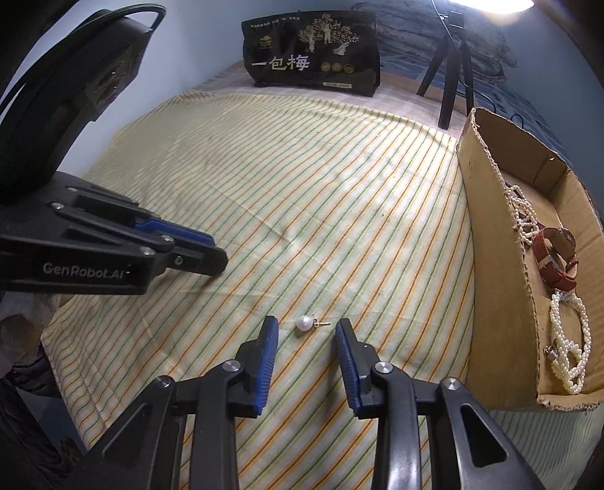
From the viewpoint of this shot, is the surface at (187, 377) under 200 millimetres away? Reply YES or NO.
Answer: YES.
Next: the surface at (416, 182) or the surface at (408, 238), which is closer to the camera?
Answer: surface at (408, 238)
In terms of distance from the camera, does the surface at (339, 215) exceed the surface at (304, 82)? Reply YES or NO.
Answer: NO.
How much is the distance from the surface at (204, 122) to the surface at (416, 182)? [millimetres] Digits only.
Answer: 294
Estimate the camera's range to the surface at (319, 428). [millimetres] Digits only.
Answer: 101
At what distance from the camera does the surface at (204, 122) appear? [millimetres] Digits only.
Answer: 273
